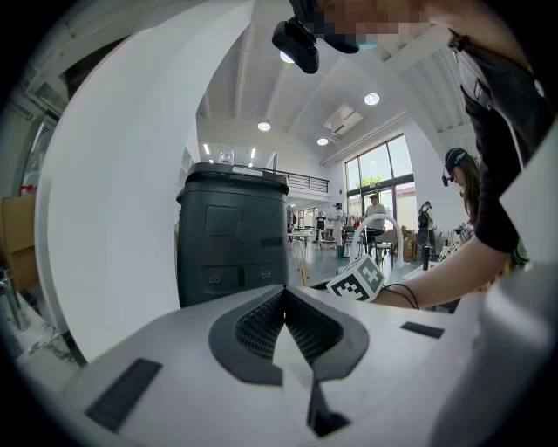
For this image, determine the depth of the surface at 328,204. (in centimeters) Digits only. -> 639.0
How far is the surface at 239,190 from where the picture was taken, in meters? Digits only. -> 0.564
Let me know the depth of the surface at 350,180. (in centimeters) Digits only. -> 561.1
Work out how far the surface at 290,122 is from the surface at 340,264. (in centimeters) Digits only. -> 560.3
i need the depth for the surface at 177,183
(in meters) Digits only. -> 0.311
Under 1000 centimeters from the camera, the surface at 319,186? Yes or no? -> Yes
